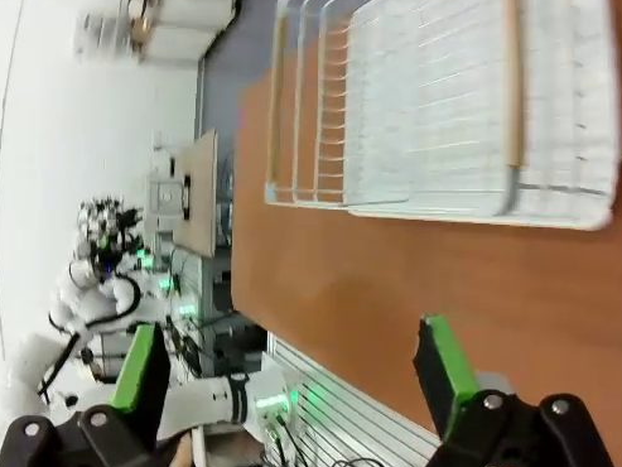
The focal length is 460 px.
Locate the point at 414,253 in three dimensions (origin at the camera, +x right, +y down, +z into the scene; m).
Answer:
(0.129, 0.025, 0.560)

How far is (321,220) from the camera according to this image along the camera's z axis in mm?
787

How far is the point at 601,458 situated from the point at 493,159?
398 millimetres

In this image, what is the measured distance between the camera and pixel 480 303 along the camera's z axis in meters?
0.46

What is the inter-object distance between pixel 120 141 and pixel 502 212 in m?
4.12

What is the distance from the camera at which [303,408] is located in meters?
1.04

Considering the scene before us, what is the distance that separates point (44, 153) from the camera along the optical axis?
11.404 feet

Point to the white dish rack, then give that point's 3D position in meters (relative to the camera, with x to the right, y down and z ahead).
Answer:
[462, 72], at (0.172, -0.180, 0.474)

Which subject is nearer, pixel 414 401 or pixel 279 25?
pixel 414 401

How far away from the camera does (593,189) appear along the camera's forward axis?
333 mm

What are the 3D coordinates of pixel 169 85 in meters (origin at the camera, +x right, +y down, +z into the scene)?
(-1.349, -1.414, 4.070)

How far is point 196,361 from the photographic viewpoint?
234.6 cm

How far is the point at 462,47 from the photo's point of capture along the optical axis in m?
0.47

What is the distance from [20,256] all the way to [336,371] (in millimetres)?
3659

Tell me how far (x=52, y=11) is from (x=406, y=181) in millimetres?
4275

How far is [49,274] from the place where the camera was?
3502 mm

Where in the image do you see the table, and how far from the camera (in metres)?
(424,273), 0.541 metres

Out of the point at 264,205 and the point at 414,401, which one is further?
the point at 264,205
